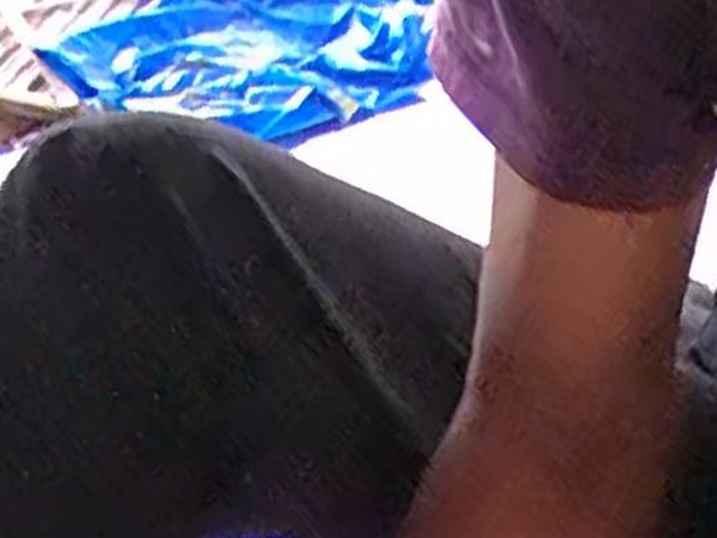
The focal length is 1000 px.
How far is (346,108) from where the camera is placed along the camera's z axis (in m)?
1.271

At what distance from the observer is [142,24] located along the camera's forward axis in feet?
5.035

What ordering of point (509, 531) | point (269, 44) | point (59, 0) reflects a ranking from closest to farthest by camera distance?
1. point (509, 531)
2. point (269, 44)
3. point (59, 0)

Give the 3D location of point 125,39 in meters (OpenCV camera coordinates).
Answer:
(-0.343, -0.335, 1.489)

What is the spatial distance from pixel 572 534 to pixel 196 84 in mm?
1177

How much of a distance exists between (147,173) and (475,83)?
145 millimetres

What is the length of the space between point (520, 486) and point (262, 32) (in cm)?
128.6

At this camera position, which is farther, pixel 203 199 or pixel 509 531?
pixel 203 199

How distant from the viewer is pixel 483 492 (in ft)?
1.007

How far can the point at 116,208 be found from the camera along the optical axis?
1.272ft

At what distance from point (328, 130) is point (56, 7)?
0.651 metres

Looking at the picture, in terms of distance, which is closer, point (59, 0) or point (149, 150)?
point (149, 150)

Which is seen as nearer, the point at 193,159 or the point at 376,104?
the point at 193,159

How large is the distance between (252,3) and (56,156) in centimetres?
123.9

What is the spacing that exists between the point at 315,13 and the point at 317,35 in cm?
5.8

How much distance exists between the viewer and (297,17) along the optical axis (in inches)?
59.74

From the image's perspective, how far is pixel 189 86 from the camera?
140.6cm

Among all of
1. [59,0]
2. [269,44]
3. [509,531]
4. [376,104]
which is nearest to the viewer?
[509,531]

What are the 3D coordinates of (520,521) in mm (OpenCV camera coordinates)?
(50, 78, 304)

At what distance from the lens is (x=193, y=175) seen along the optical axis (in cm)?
40.6

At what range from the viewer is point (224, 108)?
1292 mm

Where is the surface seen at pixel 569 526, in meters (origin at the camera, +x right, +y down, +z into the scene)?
(0.066, 0.081, 0.311)

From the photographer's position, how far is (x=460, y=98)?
319 mm
